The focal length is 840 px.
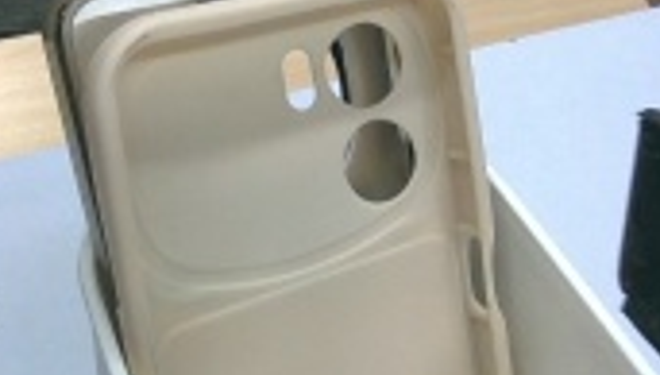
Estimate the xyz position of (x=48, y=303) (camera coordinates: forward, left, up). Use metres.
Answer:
(0.263, 0.090, -0.037)

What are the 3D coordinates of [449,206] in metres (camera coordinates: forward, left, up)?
(0.190, -0.026, -0.004)

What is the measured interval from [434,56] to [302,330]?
0.209 ft

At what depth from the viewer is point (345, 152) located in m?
0.18

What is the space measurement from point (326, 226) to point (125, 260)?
0.04m

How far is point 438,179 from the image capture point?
0.19m

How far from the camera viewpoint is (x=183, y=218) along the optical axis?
16.1 centimetres

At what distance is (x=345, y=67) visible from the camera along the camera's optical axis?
0.17 m

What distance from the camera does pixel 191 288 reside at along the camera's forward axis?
0.16 m

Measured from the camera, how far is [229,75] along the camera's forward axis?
0.525 feet

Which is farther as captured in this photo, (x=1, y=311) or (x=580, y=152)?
(x=580, y=152)

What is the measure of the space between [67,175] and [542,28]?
271 mm

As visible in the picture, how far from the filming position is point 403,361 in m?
0.19

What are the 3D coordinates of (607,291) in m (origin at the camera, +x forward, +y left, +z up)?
(0.308, -0.095, -0.035)

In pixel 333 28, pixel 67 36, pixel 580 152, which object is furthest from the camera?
pixel 580 152

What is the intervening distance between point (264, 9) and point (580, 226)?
0.21 meters

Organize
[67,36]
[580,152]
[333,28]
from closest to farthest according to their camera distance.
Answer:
[67,36] → [333,28] → [580,152]

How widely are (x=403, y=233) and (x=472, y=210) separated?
0.051 ft

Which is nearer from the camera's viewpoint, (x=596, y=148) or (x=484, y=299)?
(x=484, y=299)

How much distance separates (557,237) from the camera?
0.32 meters

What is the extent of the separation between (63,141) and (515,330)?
215mm

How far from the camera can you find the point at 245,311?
0.555ft
